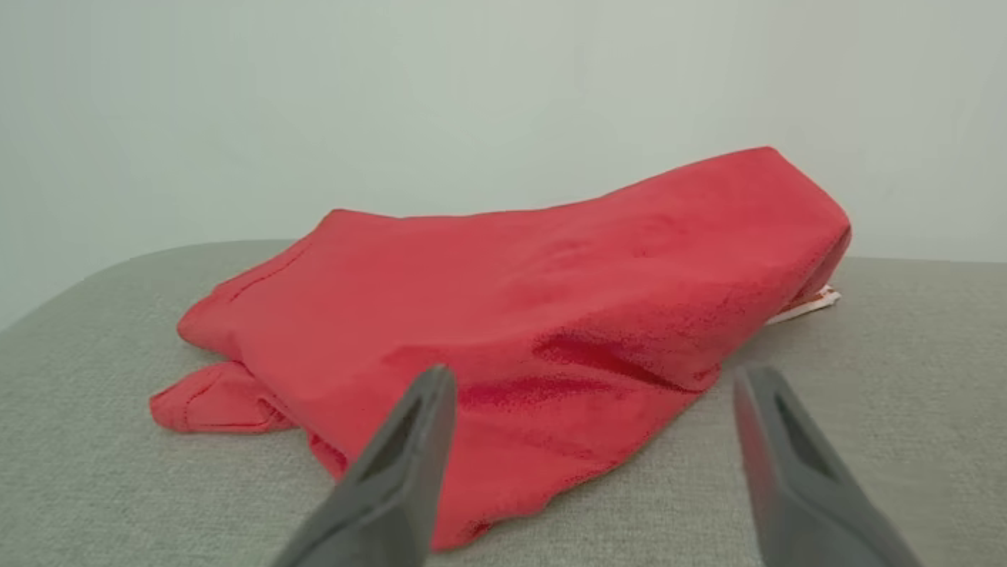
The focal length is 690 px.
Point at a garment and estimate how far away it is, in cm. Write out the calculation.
Position in the image: (581, 304)
Opposite edges: (155, 415), (762, 325)
Span in pixels = sqrt((762 - 155)^2 + (415 - 325)^2) = 614 px
True span: about 25.9 cm
Distance = focal length * true span / span in pixels = 690 * 25.9 / 614 = 29.1 cm
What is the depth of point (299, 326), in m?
0.313
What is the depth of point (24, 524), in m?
0.251
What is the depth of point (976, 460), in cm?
27.8
